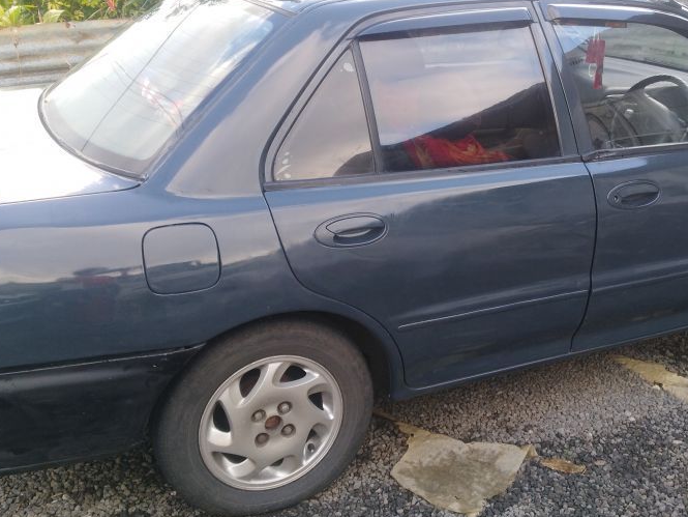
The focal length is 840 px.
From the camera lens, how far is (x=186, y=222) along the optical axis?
2.34 meters

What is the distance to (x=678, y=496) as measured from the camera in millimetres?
2812

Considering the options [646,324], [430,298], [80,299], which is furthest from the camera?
[646,324]

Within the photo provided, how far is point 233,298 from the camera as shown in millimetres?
2391

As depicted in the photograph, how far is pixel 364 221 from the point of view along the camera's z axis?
2523 mm

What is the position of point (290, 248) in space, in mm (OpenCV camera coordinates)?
(-153, -31, 2438)

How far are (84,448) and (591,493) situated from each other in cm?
163

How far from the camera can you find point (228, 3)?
9.47 ft

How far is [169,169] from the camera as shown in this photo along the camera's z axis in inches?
94.2

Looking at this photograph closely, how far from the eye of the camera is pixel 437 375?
2.89 meters

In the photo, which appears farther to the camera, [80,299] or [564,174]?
[564,174]

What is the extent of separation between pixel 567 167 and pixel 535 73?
0.34 meters

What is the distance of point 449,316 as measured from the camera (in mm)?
2744

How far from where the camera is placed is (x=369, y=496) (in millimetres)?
2870

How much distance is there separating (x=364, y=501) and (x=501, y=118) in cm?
135

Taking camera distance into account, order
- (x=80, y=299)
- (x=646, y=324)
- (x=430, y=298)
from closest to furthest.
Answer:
(x=80, y=299) < (x=430, y=298) < (x=646, y=324)

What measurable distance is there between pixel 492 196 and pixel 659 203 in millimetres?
688

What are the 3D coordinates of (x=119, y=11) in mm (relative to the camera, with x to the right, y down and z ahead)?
(-1589, -1749, 5993)

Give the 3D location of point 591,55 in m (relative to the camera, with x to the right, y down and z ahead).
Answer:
(0.89, -0.73, 2.92)

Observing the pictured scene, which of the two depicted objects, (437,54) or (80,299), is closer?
(80,299)

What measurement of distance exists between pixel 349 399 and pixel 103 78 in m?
1.41

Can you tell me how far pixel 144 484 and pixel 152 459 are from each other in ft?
0.48
